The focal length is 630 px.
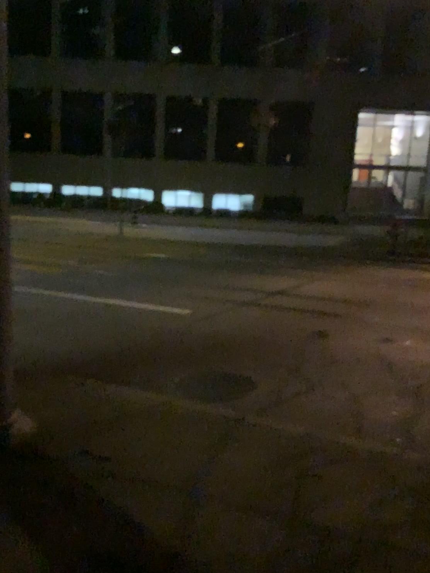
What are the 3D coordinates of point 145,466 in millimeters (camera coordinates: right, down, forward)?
(-365, 945, 3247)

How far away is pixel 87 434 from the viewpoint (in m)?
3.70

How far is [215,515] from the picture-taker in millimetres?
2738

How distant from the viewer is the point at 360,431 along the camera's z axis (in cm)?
417

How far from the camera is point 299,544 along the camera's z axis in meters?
2.53

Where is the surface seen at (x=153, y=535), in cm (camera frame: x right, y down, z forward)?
(-25, 103, 254)

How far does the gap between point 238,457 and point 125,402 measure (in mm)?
1196

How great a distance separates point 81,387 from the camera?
4650 mm

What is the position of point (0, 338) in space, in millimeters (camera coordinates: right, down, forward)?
(-1229, 299, 3526)

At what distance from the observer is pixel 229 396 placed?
4.69 meters

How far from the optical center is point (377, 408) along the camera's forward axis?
4769mm

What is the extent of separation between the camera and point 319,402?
4.77m

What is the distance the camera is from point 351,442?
3.90 m
